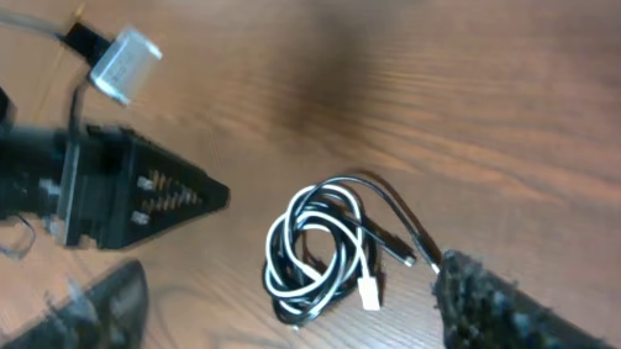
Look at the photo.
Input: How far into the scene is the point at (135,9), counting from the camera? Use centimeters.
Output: About 71.4 centimeters from the camera.
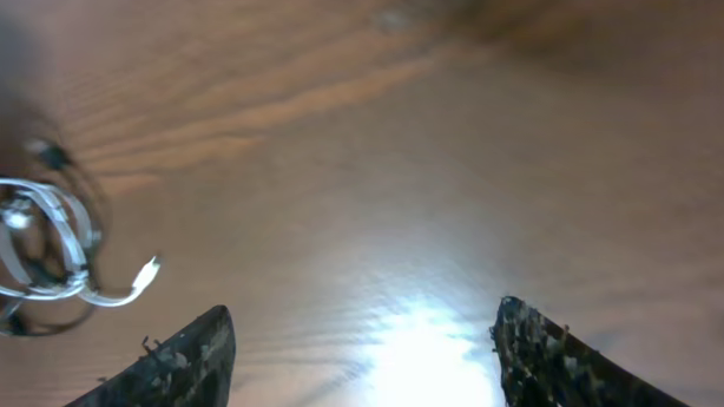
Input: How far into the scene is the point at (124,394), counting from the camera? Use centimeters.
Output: About 6.4 centimeters from the camera.
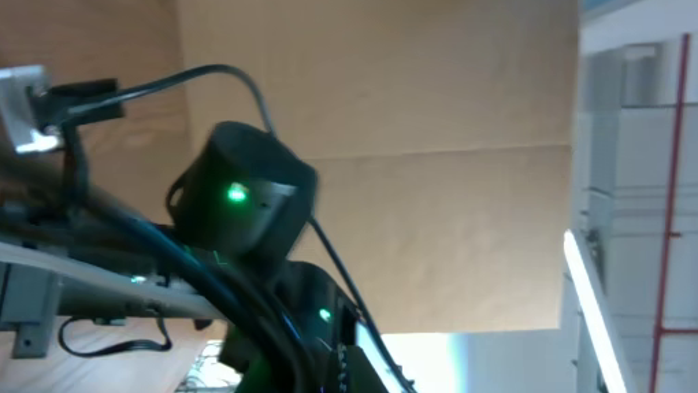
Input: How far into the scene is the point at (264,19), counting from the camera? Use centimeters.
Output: About 87.3 centimeters from the camera.
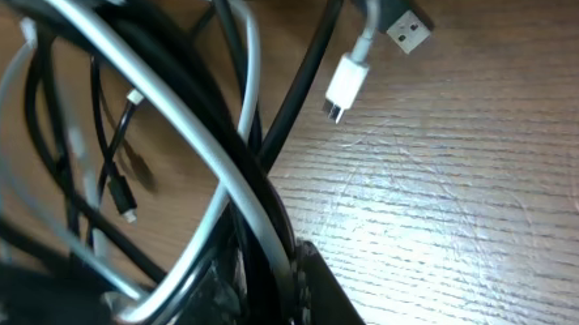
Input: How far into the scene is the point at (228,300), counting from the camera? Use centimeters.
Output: About 7.0 centimeters from the camera.
